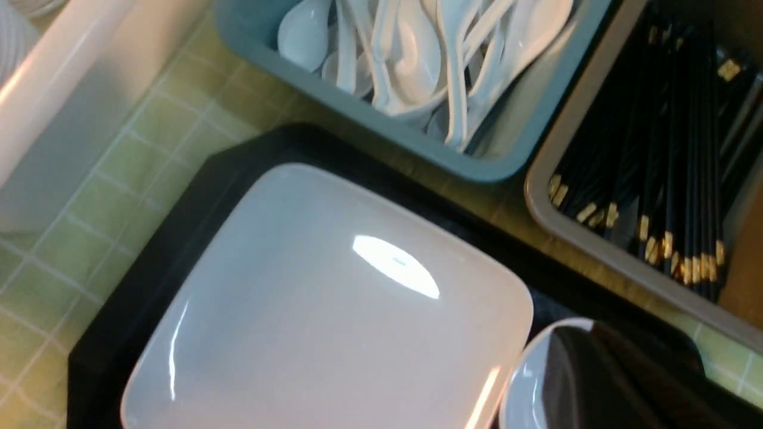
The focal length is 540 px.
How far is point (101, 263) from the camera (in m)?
0.372
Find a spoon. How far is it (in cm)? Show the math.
Location: (303, 28)
Endpoints: (278, 32), (328, 36)
Size in pixels = √((328 - 278)² + (36 - 32)²) = 50 px
Real size ≈ 3.4 cm
Distance from the camera = focal length × real size / size in pixels = 540 × 3.4 / 50 = 36.7 cm
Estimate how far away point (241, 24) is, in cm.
32.4
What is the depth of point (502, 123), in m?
0.372
